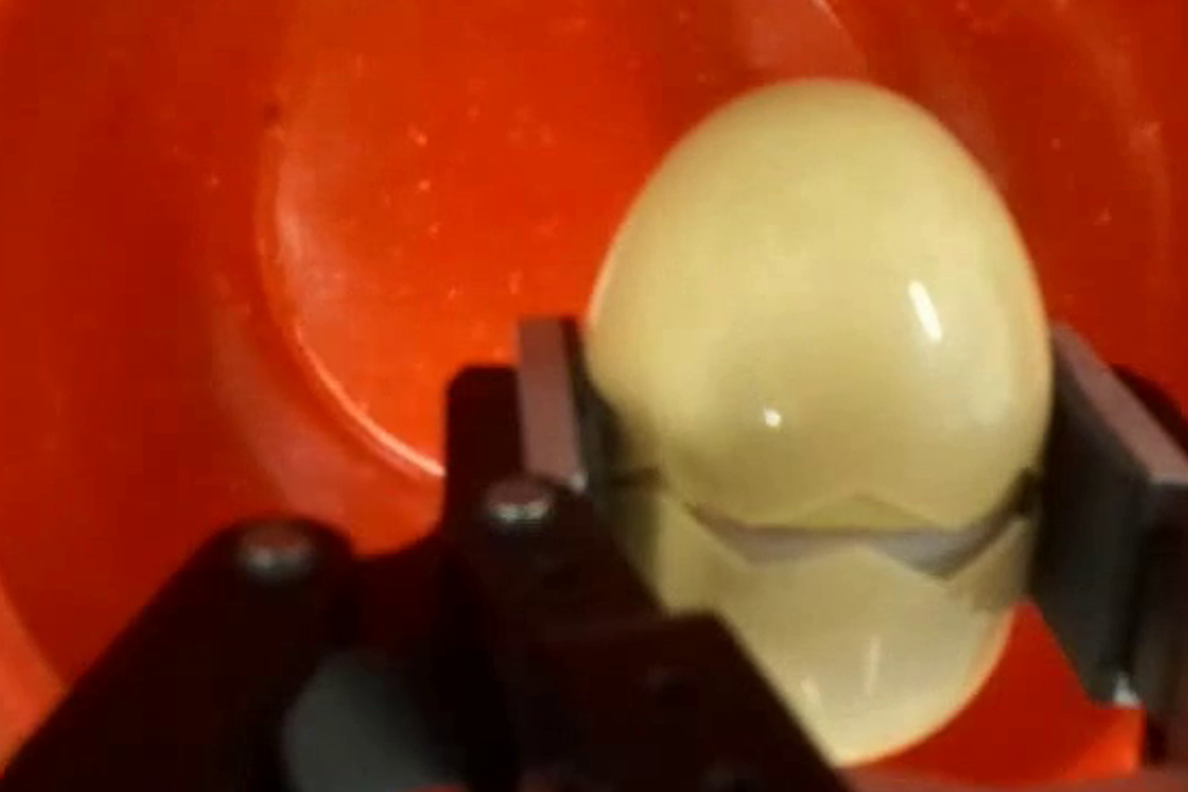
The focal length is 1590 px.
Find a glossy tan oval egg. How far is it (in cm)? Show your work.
Location: (812, 284)
Edges: (756, 90), (913, 744)
Size in pixels = sqrt((913 - 756)^2 + (744 - 90)^2) = 673 px
Actual size ≈ 6.3 cm
Distance = focal length * actual size / size in pixels = 1590 * 6.3 / 673 = 14.9 cm
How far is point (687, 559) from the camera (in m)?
0.143
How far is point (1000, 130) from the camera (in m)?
0.215
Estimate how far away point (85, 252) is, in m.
0.197
